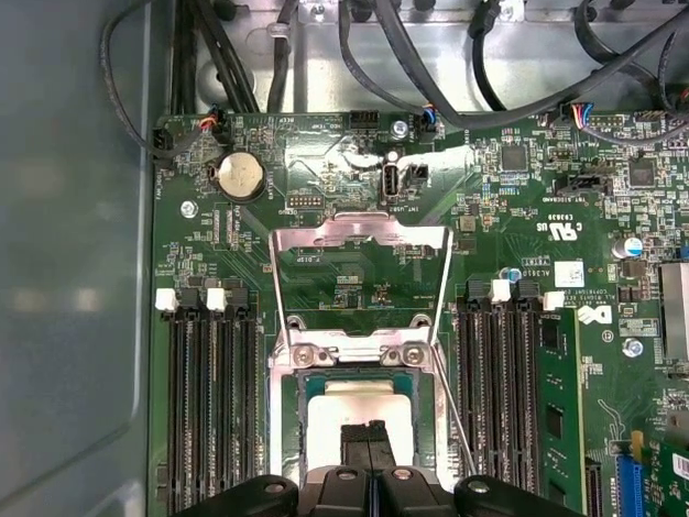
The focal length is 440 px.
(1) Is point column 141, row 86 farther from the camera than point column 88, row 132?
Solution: yes
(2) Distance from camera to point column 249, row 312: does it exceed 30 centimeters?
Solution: no
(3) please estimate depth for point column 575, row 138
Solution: around 20.0 centimeters
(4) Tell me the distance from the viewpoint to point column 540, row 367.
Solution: around 18.2 centimeters
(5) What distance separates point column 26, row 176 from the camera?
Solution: around 11.7 centimeters
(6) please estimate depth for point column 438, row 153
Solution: around 19.8 centimeters
